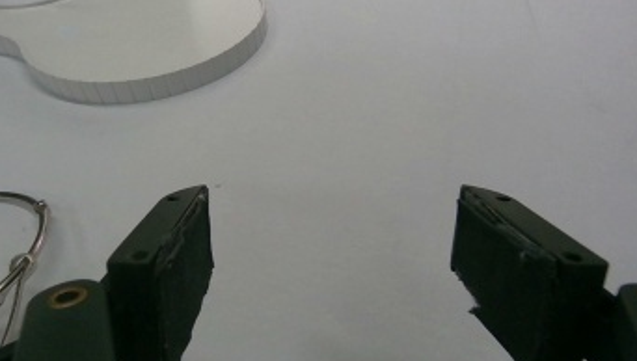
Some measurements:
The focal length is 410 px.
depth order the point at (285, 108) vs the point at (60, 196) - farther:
the point at (285, 108)
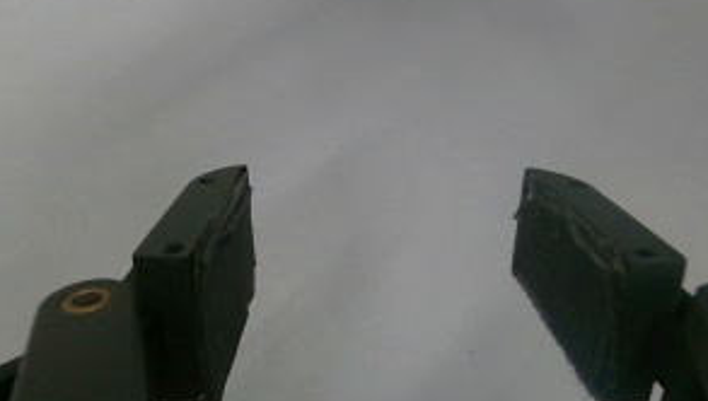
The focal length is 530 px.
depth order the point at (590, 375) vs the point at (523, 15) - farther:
the point at (523, 15)
